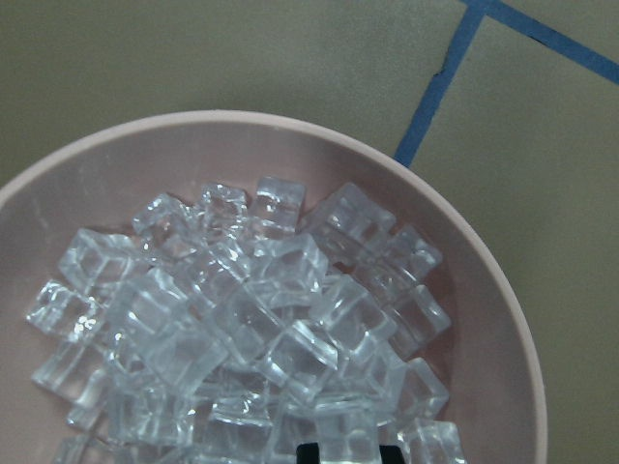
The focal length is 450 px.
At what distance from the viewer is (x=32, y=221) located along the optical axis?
5.97 inches

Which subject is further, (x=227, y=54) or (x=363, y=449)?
(x=227, y=54)

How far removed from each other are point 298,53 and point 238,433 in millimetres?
184

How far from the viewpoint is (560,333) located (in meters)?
0.241

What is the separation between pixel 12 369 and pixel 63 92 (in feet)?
0.453

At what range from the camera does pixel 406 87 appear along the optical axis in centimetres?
23.8

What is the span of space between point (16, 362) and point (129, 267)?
0.186ft

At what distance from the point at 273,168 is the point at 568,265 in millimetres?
173

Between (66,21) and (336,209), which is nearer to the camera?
(336,209)

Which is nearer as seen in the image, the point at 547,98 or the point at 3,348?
the point at 3,348

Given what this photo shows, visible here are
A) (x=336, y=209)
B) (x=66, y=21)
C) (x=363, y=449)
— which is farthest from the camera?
(x=66, y=21)

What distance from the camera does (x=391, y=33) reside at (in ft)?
0.781

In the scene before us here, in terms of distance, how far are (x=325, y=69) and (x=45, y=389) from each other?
0.199 meters

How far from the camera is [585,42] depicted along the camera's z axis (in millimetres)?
243

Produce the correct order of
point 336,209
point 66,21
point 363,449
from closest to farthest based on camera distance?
point 363,449 → point 336,209 → point 66,21

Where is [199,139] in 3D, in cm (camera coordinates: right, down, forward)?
(-3.7, -3.0, 14.9)

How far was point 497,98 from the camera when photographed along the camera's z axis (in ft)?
0.789

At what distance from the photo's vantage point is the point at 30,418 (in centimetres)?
18.3

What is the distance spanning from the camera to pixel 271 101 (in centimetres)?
23.5

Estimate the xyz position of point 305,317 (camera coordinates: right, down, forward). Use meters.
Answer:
(-0.002, 0.035, 0.177)

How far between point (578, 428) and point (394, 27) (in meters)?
0.238

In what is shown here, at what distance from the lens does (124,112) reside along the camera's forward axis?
0.760ft

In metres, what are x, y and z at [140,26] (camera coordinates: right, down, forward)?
(-0.088, -0.106, 0.232)
